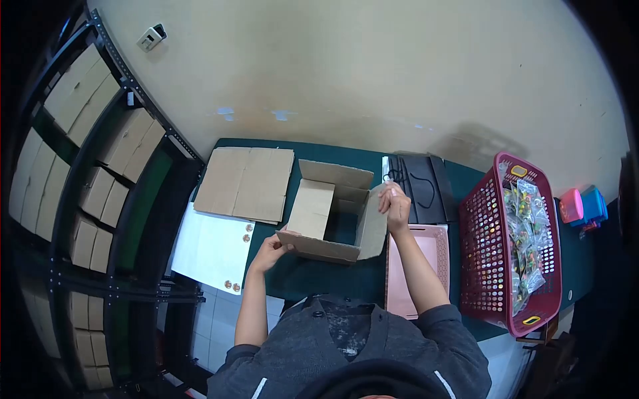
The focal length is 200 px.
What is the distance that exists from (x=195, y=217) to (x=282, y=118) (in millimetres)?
552

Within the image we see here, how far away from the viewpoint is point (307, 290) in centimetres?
61.6

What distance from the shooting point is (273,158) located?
0.803 meters

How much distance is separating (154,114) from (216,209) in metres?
0.606

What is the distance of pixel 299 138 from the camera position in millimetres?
815

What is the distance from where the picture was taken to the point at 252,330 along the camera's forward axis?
1.284 ft

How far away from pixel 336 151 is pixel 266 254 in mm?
550

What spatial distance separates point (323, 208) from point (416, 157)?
0.506m

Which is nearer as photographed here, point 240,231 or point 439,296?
point 439,296

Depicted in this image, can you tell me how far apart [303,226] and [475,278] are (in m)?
0.574

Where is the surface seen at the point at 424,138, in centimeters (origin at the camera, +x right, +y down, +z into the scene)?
(41.2, -25.8, 72.4)

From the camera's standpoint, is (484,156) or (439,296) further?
(484,156)

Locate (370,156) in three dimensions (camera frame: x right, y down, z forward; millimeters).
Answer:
(202, -198, 845)

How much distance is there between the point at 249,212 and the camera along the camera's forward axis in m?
0.738

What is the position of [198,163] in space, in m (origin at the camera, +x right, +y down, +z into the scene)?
(-0.846, -0.269, 1.180)

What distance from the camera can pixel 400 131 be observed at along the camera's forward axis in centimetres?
73.2

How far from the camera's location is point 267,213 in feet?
2.383

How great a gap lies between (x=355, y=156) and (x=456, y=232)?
0.537 meters

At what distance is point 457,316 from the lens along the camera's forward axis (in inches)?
12.12

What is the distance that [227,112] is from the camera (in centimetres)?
75.6
